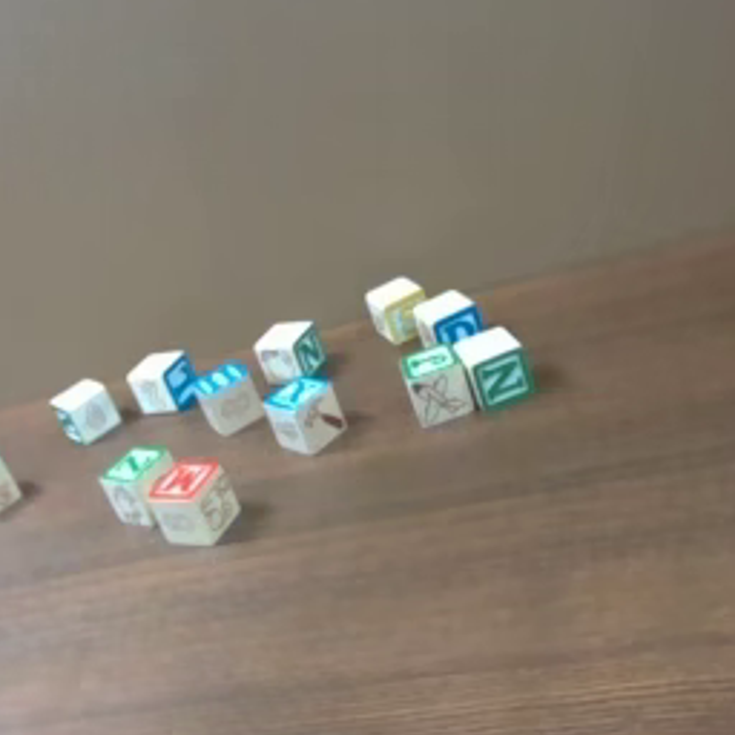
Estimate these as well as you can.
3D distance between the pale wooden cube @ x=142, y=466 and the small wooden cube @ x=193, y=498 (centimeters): 5.7
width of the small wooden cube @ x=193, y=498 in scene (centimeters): 4.4
